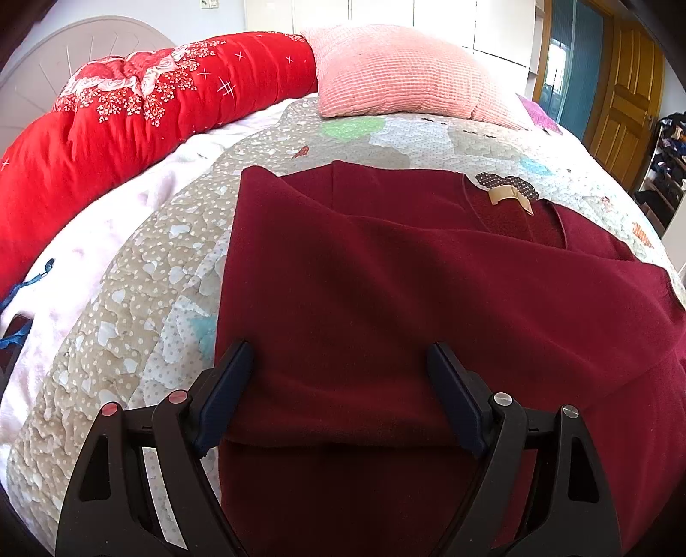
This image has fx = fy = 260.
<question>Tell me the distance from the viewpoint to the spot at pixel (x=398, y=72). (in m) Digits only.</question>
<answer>0.291</answer>
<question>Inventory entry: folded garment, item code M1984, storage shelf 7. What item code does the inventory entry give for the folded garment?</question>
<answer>The item code given for the folded garment is M1984.</answer>
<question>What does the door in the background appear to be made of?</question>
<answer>Brown wood</answer>
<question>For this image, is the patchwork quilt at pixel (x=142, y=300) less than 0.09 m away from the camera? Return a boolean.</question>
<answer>false</answer>
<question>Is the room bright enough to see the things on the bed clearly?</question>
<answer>Yes, the room is well lit and the things on the bed are easy to make out.</answer>
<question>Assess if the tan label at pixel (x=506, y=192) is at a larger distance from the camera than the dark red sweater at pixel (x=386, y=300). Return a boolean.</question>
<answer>true</answer>
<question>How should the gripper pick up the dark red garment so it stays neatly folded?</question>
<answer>Pinch several layers and lift slowly</answer>
